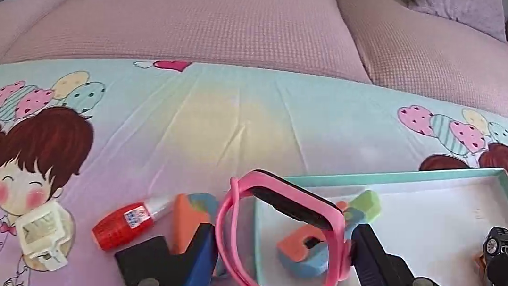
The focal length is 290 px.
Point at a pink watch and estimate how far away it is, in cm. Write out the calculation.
Pixel: (300, 205)
Edges: (216, 217), (349, 270)
Size in pixels = sqrt((349 - 216)^2 + (270 - 217)^2) = 143 px
Real size ≈ 5.8 cm
Distance from the camera = focal length * real size / size in pixels = 290 * 5.8 / 143 = 11.8 cm
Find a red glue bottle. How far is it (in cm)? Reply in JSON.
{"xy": [124, 223], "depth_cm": 19.7}
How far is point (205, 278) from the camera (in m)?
0.094
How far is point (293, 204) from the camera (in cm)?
11.7
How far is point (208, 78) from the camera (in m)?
0.337
